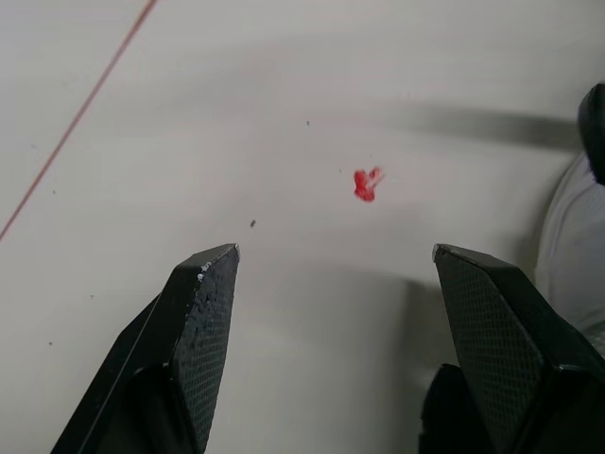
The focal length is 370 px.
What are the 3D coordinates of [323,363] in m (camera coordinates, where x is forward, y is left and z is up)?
(0.113, -0.006, -0.041)

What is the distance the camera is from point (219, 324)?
0.269 feet

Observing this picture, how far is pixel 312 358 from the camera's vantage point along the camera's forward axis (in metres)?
0.113

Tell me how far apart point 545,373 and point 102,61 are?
24.9 centimetres

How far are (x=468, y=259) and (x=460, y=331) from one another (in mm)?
18

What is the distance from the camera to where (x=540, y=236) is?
0.118m

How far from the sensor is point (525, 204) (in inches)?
4.89

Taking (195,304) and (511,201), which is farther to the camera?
(511,201)

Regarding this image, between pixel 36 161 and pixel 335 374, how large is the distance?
18.1 cm

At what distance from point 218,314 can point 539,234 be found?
0.336ft

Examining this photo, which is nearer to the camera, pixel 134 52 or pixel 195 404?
pixel 195 404

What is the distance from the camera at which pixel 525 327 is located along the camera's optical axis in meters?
0.062

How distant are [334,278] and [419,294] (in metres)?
0.028

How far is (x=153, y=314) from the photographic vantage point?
66 mm

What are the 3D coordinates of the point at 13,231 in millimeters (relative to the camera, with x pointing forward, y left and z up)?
(169, 134, -2)

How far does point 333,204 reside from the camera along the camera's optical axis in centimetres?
14.2

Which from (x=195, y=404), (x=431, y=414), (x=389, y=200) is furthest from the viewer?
(x=389, y=200)

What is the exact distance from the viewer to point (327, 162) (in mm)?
153

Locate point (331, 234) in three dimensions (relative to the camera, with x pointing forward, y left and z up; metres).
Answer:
(0.136, -0.010, -0.003)

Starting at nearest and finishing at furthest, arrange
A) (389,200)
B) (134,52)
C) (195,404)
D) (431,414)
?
1. (195,404)
2. (431,414)
3. (389,200)
4. (134,52)

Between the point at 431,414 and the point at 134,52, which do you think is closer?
the point at 431,414

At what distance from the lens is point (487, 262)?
0.078 metres

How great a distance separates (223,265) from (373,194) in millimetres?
72
